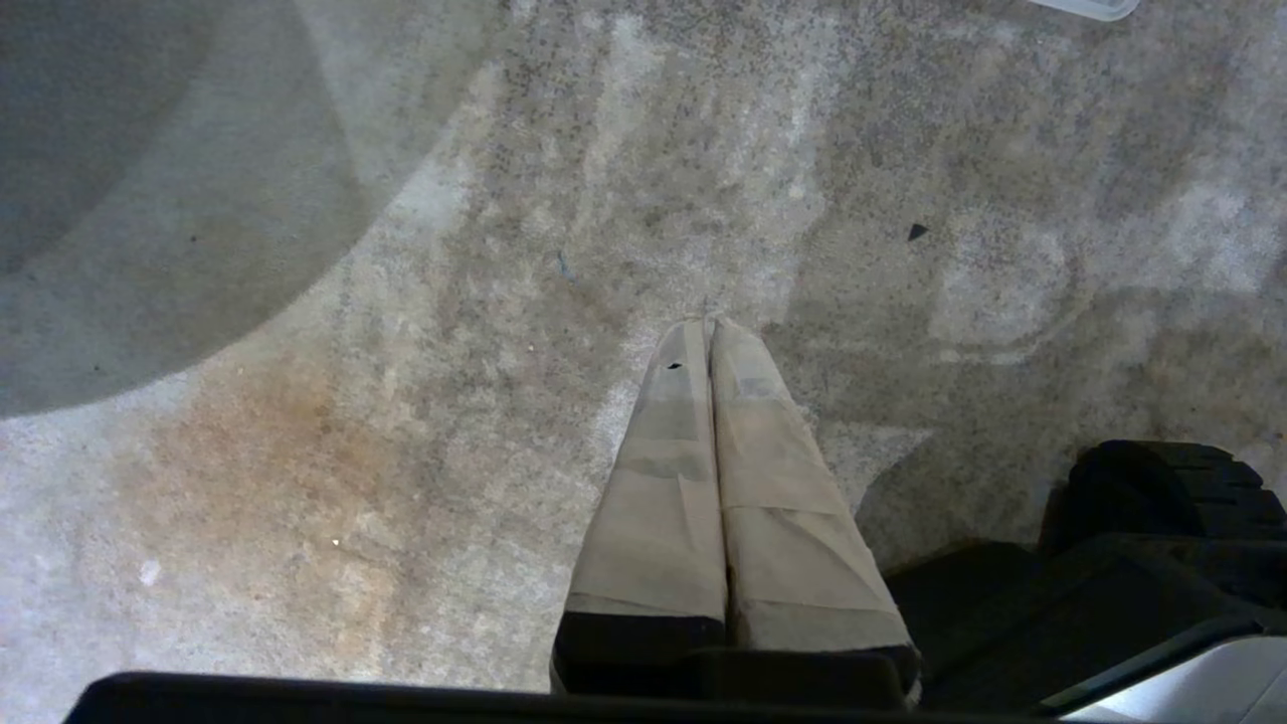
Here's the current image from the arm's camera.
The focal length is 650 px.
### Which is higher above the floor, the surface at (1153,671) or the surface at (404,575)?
It's the surface at (1153,671).

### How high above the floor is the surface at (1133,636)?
Its height is 23.2cm.

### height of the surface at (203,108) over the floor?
It's 0.0cm up.

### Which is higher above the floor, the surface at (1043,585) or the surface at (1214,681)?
It's the surface at (1214,681).

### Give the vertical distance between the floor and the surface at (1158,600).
It's 22.4cm up.

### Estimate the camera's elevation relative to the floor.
The camera is at 47.5cm.

